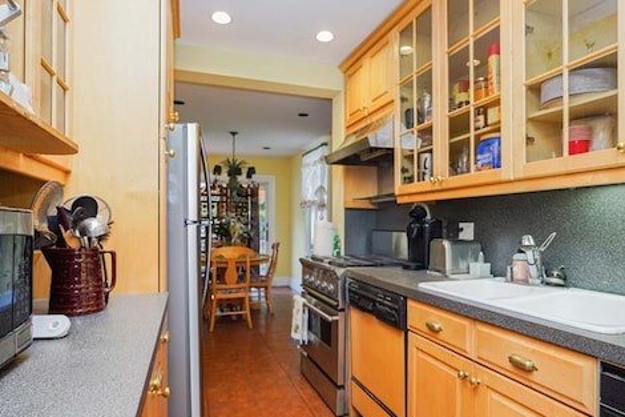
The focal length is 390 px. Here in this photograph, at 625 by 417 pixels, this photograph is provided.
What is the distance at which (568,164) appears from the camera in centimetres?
143

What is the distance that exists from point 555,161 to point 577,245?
0.47 meters

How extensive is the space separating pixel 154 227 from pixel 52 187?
0.45 meters

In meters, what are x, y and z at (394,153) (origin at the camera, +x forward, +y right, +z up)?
(2.67, 0.56, 0.37)

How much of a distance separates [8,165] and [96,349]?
0.62 m

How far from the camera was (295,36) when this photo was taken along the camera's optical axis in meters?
2.93

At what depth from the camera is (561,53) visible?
1.53 metres

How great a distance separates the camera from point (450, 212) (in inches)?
99.2

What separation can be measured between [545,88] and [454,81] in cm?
60

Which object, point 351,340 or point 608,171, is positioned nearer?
point 608,171

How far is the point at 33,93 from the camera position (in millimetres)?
1190

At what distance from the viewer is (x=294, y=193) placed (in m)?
7.71

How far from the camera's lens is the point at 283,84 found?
3.33 meters

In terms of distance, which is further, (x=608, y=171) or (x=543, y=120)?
(x=543, y=120)

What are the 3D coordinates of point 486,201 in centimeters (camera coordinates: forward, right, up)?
(224, 100, 4)

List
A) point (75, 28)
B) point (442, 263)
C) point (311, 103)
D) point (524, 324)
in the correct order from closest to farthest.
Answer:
point (524, 324), point (75, 28), point (442, 263), point (311, 103)

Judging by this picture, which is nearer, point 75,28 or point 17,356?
point 17,356

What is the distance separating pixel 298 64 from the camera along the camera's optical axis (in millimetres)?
3369

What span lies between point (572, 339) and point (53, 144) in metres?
1.58

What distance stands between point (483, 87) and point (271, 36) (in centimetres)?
168

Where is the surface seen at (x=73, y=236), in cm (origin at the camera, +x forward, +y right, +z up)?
(139, -84, -10)

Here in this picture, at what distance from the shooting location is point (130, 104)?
1774mm

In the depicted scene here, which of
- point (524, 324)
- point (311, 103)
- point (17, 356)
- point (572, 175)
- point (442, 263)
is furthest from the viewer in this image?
point (311, 103)
